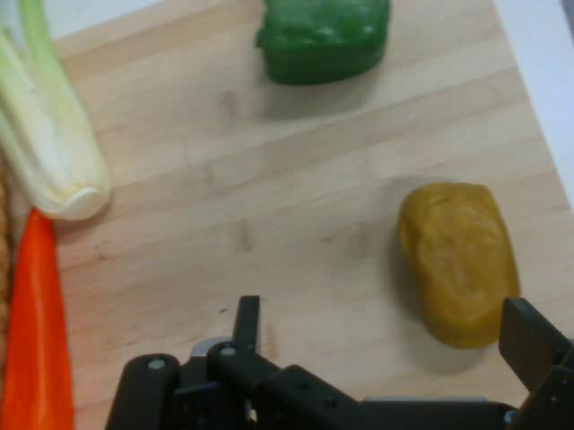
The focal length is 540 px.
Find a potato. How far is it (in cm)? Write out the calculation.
Location: (457, 261)
Edges: (435, 183), (487, 346)
Span in the image = sqrt((487 - 435)^2 + (346 - 183)^2) = 171 px
Physical span ≈ 9.5 cm
Distance from the camera = focal length * physical span / span in the image = 540 * 9.5 / 171 = 30.0 cm
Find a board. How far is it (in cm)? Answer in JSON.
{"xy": [251, 207], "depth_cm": 37.3}
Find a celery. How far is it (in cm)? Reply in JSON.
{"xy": [49, 143], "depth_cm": 37.8}
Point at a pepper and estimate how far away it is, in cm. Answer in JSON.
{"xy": [326, 38], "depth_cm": 32.9}
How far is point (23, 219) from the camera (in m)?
0.41
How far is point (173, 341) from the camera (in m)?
0.37
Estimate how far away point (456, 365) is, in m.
0.33
